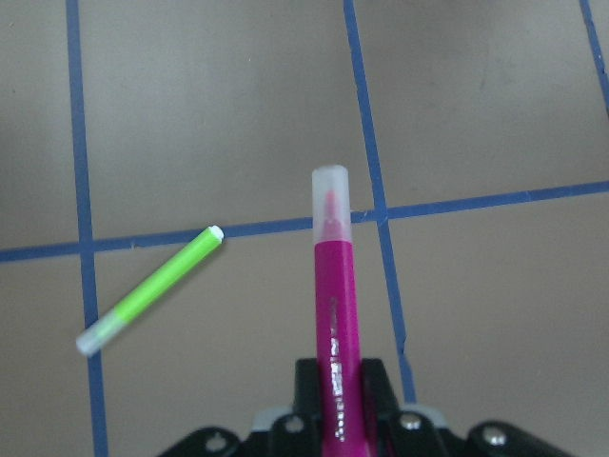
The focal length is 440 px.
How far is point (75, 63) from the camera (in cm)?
36.9
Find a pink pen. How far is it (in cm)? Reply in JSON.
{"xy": [339, 361], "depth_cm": 14.9}
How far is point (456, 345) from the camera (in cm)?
36.6
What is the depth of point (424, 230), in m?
0.378
